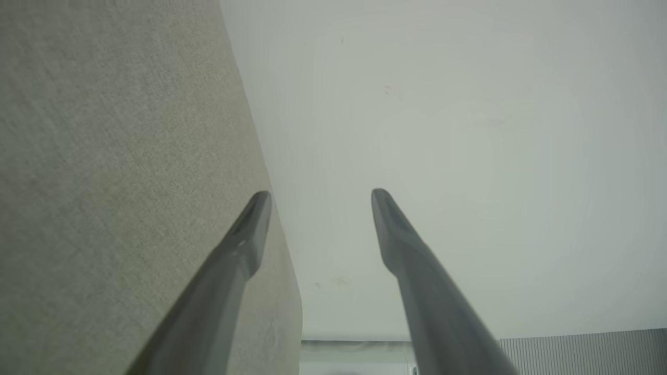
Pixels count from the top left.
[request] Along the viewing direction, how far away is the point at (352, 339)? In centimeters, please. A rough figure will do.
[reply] 116
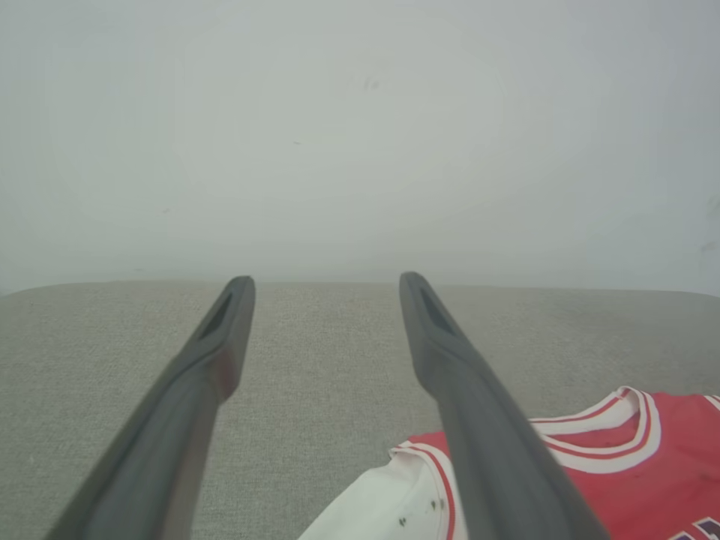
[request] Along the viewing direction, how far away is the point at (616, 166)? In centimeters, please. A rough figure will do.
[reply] 65
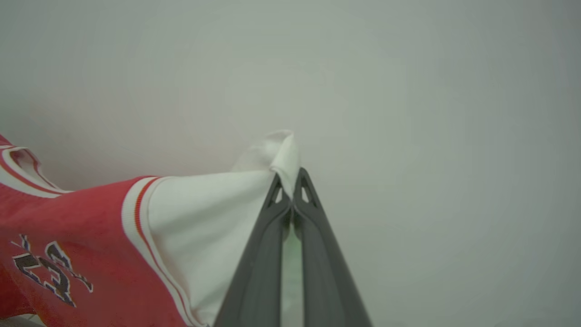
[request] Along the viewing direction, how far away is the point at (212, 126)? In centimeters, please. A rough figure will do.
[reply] 27
